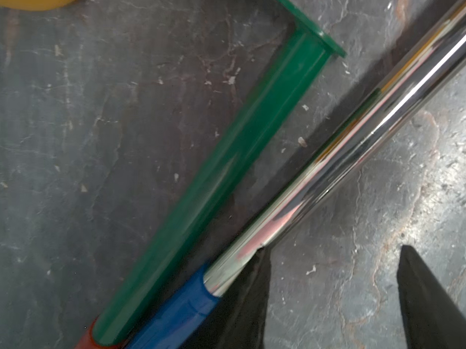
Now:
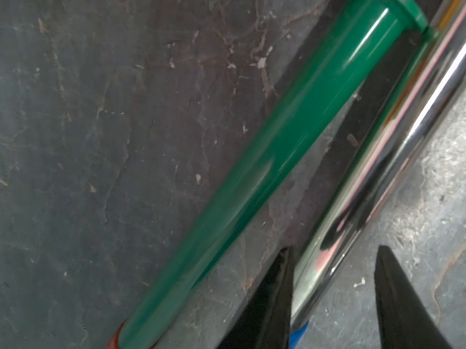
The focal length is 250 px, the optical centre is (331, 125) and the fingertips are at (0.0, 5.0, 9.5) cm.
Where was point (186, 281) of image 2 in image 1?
[153, 276]
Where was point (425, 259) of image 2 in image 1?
[365, 246]
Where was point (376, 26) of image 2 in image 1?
[309, 54]
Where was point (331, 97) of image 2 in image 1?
[277, 104]
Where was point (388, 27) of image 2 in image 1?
[318, 55]
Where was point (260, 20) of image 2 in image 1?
[231, 48]
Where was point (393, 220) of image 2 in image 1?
[337, 211]
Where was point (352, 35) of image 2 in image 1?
[293, 60]
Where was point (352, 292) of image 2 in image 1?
[305, 279]
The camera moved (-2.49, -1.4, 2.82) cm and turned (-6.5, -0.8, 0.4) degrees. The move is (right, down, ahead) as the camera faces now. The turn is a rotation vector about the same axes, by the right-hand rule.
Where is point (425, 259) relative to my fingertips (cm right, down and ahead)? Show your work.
In image 1: (365, 246)
Lens distortion: small
With the camera's turn undone = (365, 246) rotated by (6.5, 0.8, -0.4) degrees = (368, 213)
Disparity in x = 368 - 425 = -57 px
Pixels from centre = 368 - 331 = 37 px
Depth = (focal length * move right - pixels from centre * move ahead) / disparity = (250 * (-2.49) - 37 * 2.82) / (-57) = (-622.5 - 104.34) / (-57) = -726.84 / (-57) = 12.8 cm
Right of the camera ~ 4.8 cm
Down from the camera ~ 6.5 cm
From the fingertips = (right, down, depth) - fingertips = (4.8, 6.5, 12.8) - (0.0, 5.0, 9.5) = (4.8, 1.5, 3.3) cm
Would closing now pinch that exact spot? no
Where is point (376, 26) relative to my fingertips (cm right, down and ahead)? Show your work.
In image 1: (309, 54)
Lens distortion: small
With the camera's turn undone = (309, 54) rotated by (6.5, 0.8, -0.4) degrees = (311, 22)
Disparity in x = 311 - 376 = -65 px
Pixels from centre = 311 - 331 = -20 px
Depth = (focal length * move right - pixels from centre * move ahead) / disparity = (250 * (-2.49) - (-20) * 2.82) / (-65) = (-622.5 - (-56.4)) / (-65) = -566.1 / (-65) = 8.7 cm
Right of the camera ~ 1.5 cm
Down from the camera ~ -3.2 cm
From the fingertips = (right, down, depth) - fingertips = (1.5, -3.2, 8.7) - (0.0, 5.0, 9.5) = (1.5, -8.2, -0.8) cm
Would closing now pinch that exact spot? no
